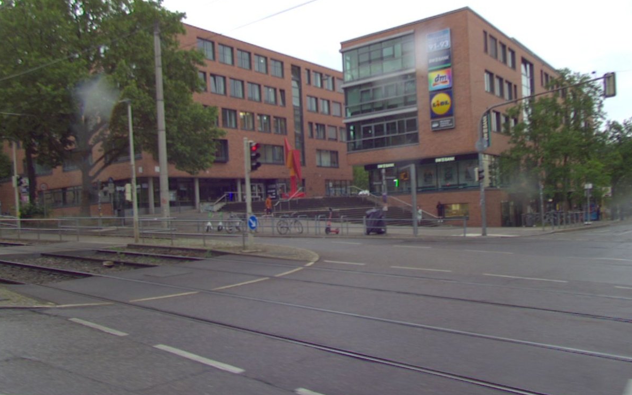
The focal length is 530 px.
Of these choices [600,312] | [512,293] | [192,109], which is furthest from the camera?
[192,109]

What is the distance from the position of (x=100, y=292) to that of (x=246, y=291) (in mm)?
2813

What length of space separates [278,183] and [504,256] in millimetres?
48700

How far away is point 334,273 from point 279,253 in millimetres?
3874

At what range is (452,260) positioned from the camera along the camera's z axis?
12.9 m

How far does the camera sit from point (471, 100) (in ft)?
142

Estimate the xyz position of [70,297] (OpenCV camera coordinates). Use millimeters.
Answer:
(-4294, 1689, 9127)

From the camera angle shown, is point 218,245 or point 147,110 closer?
point 218,245

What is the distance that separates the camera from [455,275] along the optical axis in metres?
10.2

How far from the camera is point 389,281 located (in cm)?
969

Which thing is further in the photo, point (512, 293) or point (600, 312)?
point (512, 293)

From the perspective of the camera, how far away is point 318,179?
222 ft

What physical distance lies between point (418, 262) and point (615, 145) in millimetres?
68474

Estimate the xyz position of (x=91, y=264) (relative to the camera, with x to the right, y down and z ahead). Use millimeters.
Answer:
(-6554, 1891, 15267)

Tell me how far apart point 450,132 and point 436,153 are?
199 centimetres

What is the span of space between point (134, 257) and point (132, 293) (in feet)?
26.2

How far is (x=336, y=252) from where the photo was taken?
613 inches

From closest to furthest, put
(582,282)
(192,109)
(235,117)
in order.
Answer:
(582,282), (192,109), (235,117)

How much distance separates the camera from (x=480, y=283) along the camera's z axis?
9099 millimetres

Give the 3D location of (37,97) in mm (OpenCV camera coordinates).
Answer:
(-14864, -5145, 28079)

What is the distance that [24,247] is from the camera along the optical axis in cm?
2011

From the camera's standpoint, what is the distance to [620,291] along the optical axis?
321 inches

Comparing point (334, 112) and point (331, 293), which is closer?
point (331, 293)
